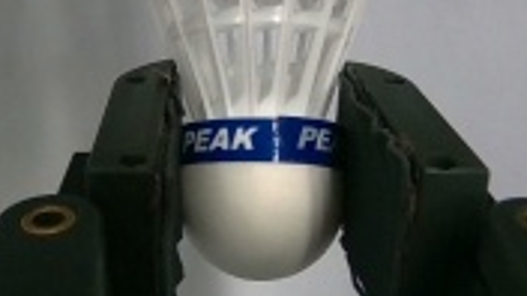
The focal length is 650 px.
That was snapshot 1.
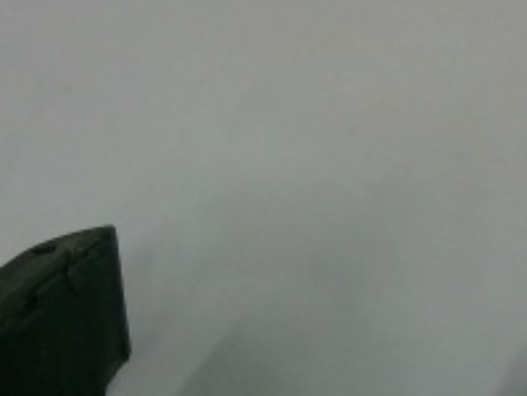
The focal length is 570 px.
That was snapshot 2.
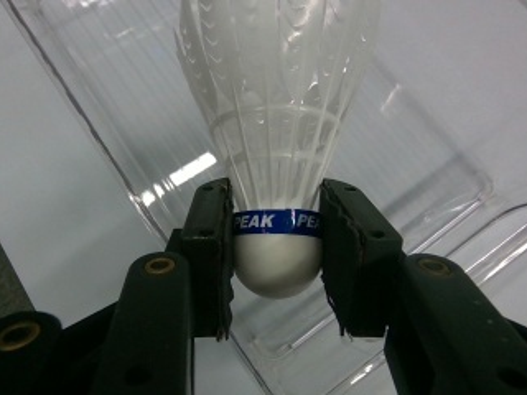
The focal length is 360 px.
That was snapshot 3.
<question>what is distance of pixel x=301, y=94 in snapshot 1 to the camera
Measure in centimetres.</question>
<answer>Depth: 8.6 centimetres.</answer>
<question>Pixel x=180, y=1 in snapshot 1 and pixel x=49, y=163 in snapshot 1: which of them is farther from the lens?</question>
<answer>That's pixel x=49, y=163 in snapshot 1.</answer>
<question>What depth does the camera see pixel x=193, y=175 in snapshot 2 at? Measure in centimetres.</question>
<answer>About 14.0 centimetres.</answer>
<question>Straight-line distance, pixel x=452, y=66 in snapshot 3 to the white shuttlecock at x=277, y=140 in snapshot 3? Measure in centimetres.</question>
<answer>Around 17.5 centimetres.</answer>
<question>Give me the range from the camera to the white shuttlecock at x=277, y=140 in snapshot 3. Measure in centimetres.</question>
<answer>The white shuttlecock at x=277, y=140 in snapshot 3 sits about 9.0 centimetres away.</answer>
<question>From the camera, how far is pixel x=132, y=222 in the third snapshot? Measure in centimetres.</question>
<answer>17.6 centimetres.</answer>
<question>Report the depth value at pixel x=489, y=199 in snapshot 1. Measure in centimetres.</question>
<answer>The depth is 7.8 centimetres.</answer>
